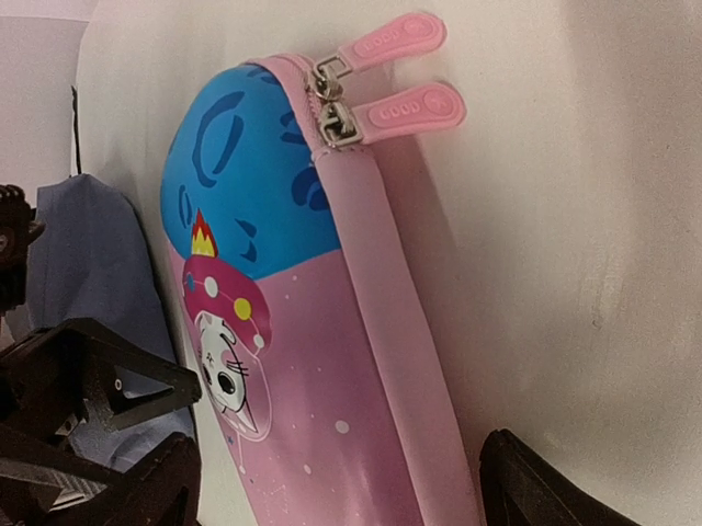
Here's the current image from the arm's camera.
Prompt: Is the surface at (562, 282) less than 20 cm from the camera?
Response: Yes

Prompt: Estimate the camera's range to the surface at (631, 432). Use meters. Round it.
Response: 0.07 m

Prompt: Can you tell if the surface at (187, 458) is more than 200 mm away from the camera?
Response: No

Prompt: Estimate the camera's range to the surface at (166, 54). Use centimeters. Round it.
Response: 22 cm

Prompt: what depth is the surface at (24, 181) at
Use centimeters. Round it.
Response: 54 cm

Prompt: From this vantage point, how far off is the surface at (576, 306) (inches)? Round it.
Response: 3 in

